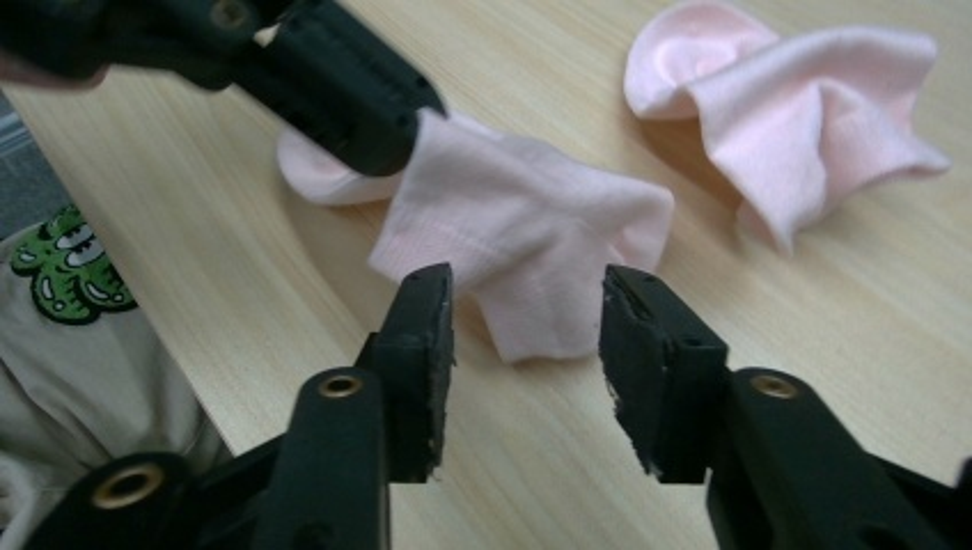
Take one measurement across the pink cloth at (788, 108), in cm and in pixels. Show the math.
Actual size ≈ 5.9 cm
Opposite edges: (768, 234), (800, 37)
Apparent size = √((800 - 768)² + (234 - 37)²) = 200 px
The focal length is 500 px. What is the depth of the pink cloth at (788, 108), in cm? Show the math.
Depth = focal length × actual size / apparent size = 500 × 5.9 / 200 = 14.8 cm
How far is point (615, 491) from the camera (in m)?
0.144
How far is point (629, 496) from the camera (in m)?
0.144
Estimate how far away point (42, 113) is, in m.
0.215
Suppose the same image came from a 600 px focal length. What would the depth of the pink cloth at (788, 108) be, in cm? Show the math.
Depth = focal length × actual size / apparent size = 600 × 5.9 / 200 = 17.7 cm
